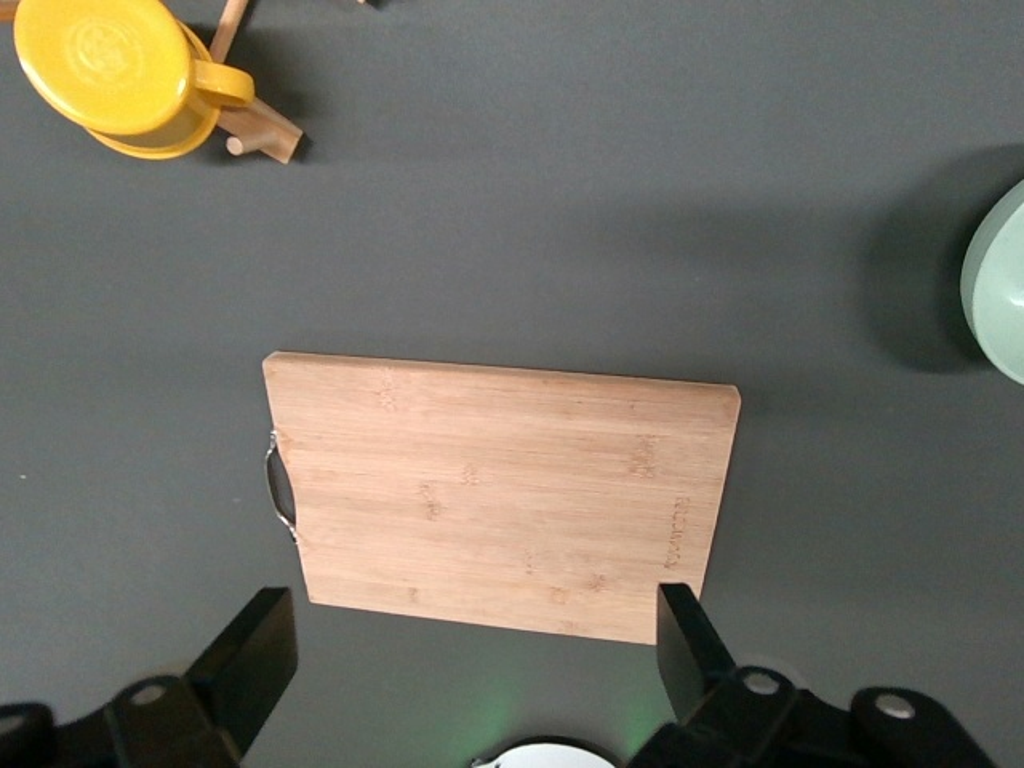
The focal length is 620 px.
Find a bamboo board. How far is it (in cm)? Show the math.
Pixel: (500, 493)
Endpoints: (269, 481), (717, 517)
Apparent span = sqrt((717 - 269)**2 + (517 - 481)**2) = 449 px
Real span ~ 35.1 cm
Distance = focal length * real span / apparent span = 620 * 35.1 / 449 = 48.5 cm
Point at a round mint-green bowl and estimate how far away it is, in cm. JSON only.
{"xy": [1000, 282], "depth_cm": 35.2}
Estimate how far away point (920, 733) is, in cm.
9.1
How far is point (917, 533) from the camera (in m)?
0.446
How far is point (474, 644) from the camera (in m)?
0.558
